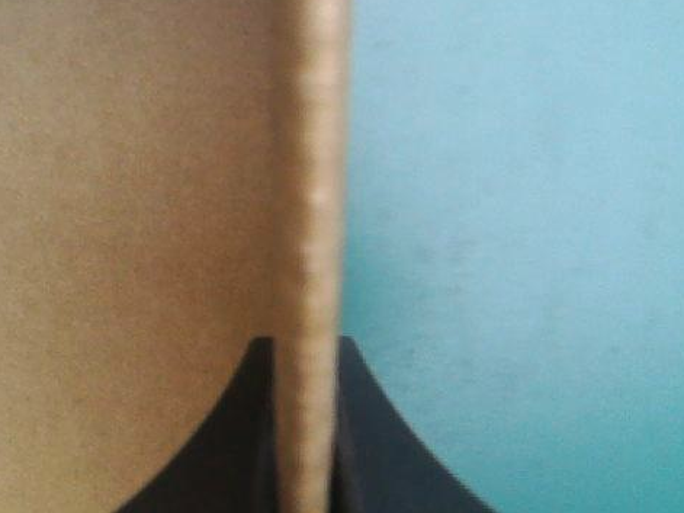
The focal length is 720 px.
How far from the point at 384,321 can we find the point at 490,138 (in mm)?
68

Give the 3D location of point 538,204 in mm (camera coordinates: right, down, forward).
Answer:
(62, -17, 234)

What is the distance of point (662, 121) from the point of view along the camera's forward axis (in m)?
0.235

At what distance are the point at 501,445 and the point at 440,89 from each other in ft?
0.379

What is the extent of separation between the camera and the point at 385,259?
0.232 meters

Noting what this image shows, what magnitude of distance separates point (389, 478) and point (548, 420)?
0.568 ft

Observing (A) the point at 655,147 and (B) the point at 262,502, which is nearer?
(B) the point at 262,502

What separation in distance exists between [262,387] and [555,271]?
0.158 meters

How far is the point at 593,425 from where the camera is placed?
24.2 cm

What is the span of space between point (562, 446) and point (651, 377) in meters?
0.036

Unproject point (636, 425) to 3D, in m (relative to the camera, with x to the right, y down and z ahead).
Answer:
(0.094, 0.053, 0.243)

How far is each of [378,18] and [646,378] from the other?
14.4 centimetres

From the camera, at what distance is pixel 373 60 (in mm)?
226

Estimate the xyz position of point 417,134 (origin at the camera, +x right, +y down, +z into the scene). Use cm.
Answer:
(2.4, -3.9, 22.9)

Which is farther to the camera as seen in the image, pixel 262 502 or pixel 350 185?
pixel 350 185

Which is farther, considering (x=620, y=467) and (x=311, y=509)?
(x=620, y=467)

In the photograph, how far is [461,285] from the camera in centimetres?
23.5

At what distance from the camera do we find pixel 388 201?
23.0 cm

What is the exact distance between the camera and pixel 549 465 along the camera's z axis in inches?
9.53

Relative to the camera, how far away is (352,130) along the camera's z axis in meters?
0.226

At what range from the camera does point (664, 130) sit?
0.772 ft
